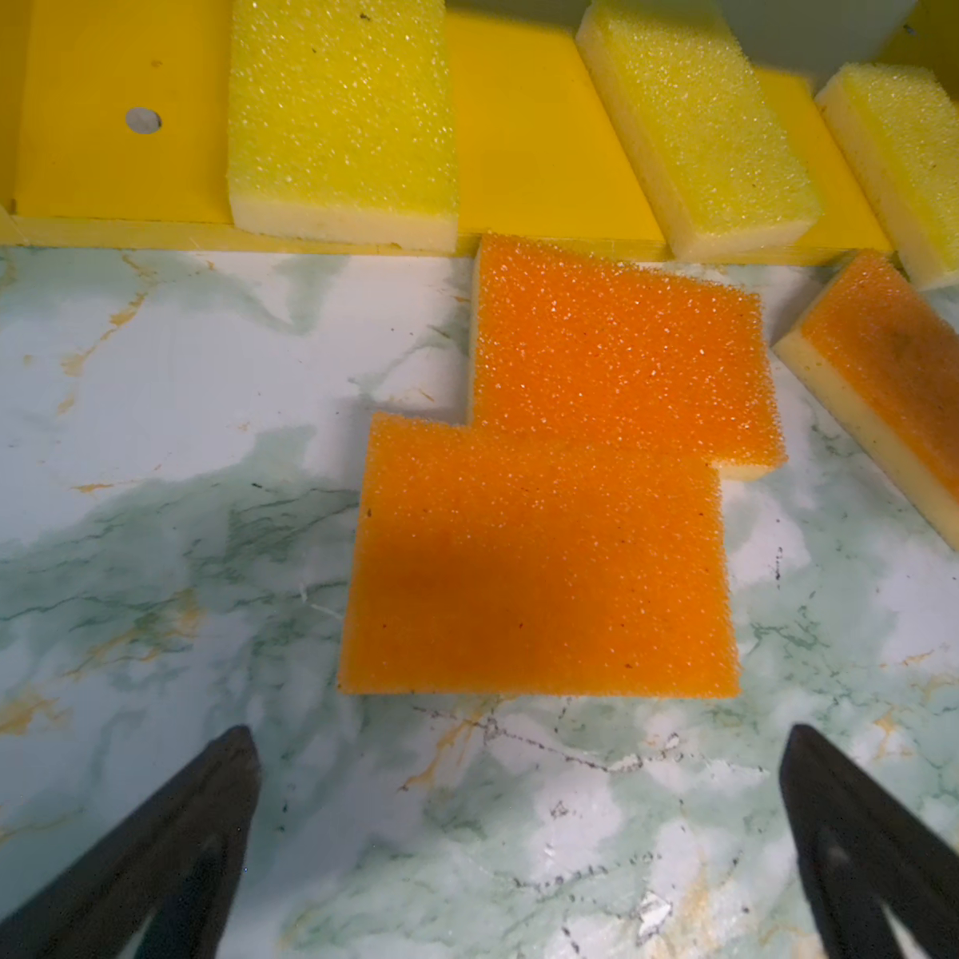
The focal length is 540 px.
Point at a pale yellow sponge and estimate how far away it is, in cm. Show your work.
Position in the image: (342, 141)
Endpoints: (228, 126), (453, 126)
Size in the image = 453 - 228 = 225 px
Physical size ≈ 6.9 cm
Depth = focal length * physical size / size in the image = 540 * 6.9 / 225 = 16.6 cm
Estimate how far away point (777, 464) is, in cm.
19.7
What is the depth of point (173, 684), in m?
0.139
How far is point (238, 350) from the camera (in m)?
0.170
